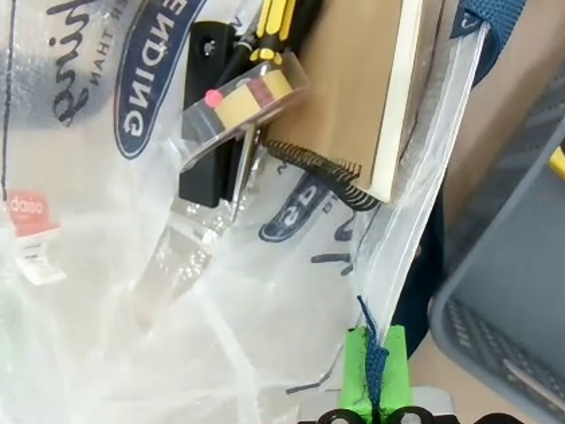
Q: Depth to the spot at pixel (546, 286), please.
A: 31.4cm
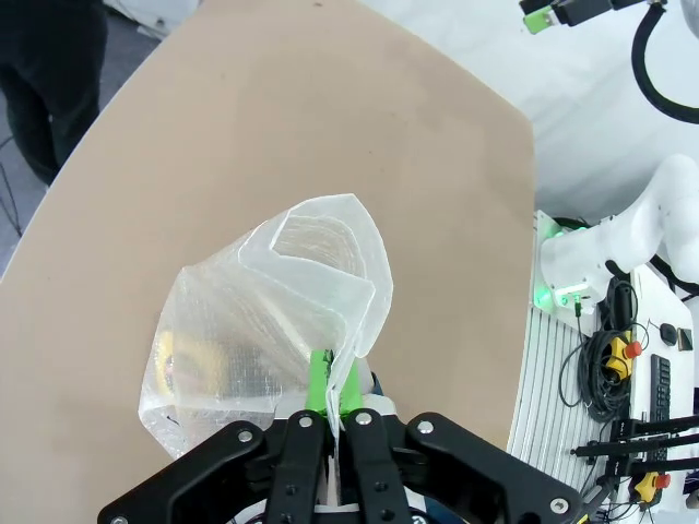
Q: Depth to the spot at pixel (627, 186), please.
A: 138.0cm
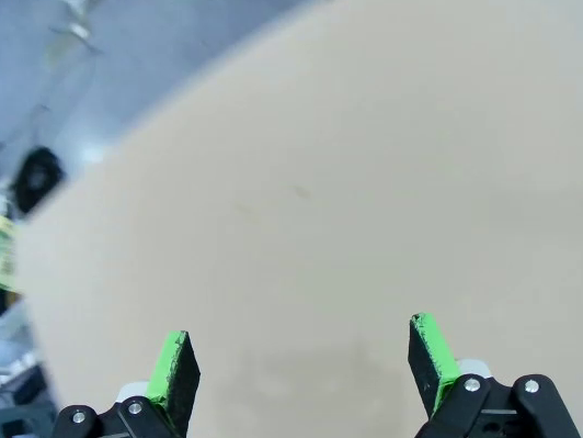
Q: Depth to the spot at pixel (433, 425), please.
A: 8.2cm
